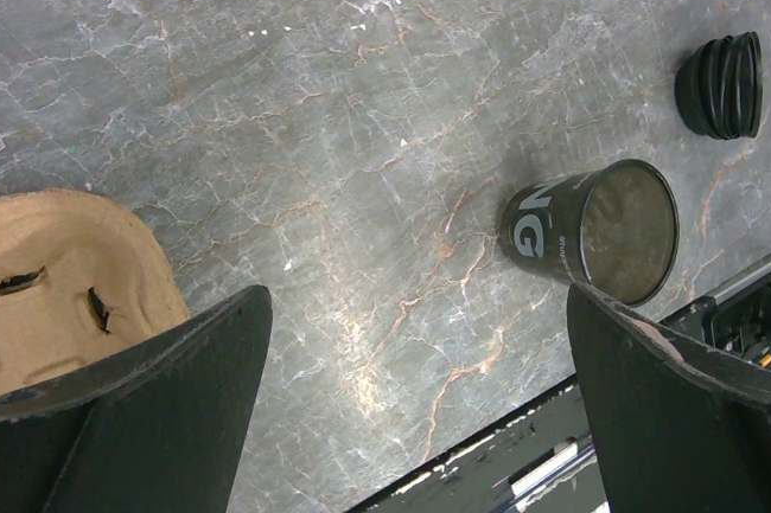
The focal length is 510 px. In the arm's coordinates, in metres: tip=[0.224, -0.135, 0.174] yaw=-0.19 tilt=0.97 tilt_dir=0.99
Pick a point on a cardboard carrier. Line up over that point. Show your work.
Cardboard carrier: pixel (55, 241)
Where the gripper would land: (280, 261)
Error right in the image ≈ -0.100 m
Error up in the image ≈ 0.015 m
Image right, in the arm's axes = (cos(yaw), sin(yaw)) = (cos(-0.19), sin(-0.19)) = (0.982, -0.189)
Image up, in the arm's axes = (-sin(yaw), cos(yaw)) = (0.189, 0.982)
Move = error right × image right + error up × image up = -0.100 × (0.982, -0.189) + 0.015 × (0.189, 0.982) = (-0.095, 0.034) m
New position = tip + move = (0.224, -0.135) + (-0.095, 0.034) = (0.129, -0.101) m
Length of the move = √((-0.095)² + 0.034²) = 0.101 m
Lined up before moving (within 0.02 m)? 0.101 ≥ 0.02, so no
